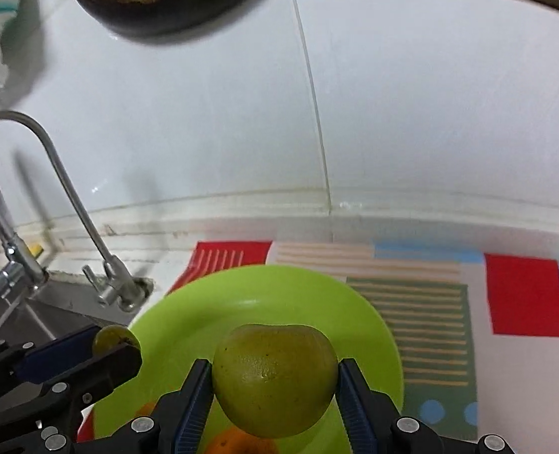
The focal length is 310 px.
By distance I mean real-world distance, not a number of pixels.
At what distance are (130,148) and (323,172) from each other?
22.3 centimetres

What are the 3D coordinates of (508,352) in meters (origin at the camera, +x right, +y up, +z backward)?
(0.173, -0.084, -0.169)

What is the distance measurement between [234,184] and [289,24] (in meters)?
0.171

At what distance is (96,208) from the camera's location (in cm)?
40.6

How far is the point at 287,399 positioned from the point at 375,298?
0.168m

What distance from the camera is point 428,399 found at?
6.25 inches

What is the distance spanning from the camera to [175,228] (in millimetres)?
359

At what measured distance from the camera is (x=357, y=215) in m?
0.282

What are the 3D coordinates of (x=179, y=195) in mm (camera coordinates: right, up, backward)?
(-115, 39, -348)

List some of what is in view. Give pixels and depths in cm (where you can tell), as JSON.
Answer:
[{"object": "patchwork mat", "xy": [535, 299], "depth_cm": 19.4}, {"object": "plate", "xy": [260, 289], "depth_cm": 25.7}, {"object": "small green fruit", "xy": [115, 337]}, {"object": "large green apple", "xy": [275, 379], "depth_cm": 9.0}]

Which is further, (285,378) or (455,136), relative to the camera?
(455,136)

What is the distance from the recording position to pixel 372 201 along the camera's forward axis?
28.1 centimetres

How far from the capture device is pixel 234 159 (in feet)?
0.987

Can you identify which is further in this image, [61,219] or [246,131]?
[61,219]

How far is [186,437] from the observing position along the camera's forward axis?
68mm

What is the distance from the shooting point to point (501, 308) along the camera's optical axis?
200 mm

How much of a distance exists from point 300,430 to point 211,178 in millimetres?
274

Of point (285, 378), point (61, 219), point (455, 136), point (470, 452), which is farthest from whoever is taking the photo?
point (61, 219)
